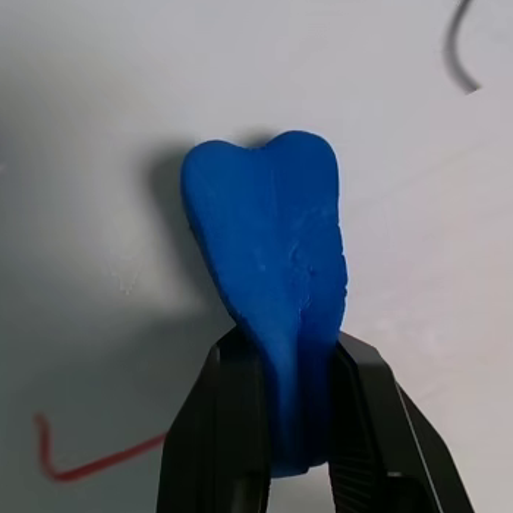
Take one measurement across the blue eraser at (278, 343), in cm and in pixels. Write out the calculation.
Real size ≈ 7.5 cm
Edge pixels: (256, 149), (294, 474)
Size in pixels = sqrt((294 - 256)^2 + (474 - 149)^2) = 327 px
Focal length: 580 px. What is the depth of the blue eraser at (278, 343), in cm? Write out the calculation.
Distance from the camera = focal length * real size / size in pixels = 580 * 7.5 / 327 = 13.3 cm
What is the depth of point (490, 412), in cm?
17.8
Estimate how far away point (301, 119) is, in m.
0.17
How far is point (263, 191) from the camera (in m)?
0.14
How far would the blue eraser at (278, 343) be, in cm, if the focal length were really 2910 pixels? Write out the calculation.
Distance from the camera = focal length * real size / size in pixels = 2910 * 7.5 / 327 = 66.7 cm
